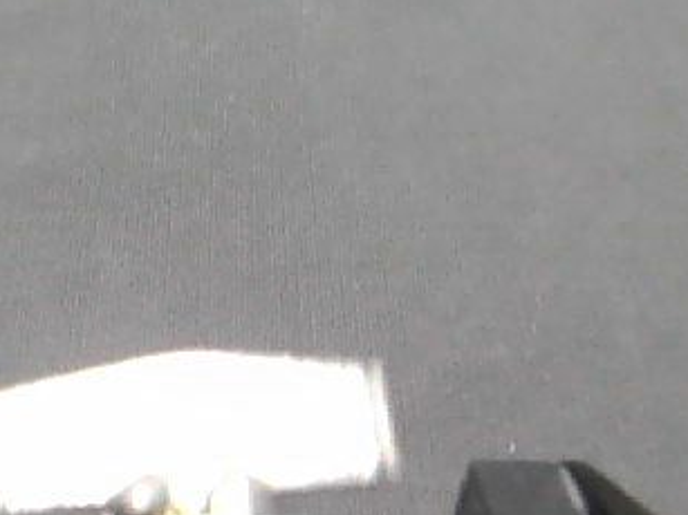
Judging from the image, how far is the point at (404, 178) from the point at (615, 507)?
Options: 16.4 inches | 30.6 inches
16.4 inches
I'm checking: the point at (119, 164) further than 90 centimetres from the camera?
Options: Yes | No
No
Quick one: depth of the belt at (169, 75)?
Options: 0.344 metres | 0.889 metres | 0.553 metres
0.553 metres
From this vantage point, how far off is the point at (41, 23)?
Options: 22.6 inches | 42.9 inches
22.6 inches
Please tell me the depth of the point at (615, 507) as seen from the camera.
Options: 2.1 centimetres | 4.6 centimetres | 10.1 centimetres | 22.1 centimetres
10.1 centimetres
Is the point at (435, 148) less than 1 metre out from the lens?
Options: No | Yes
Yes
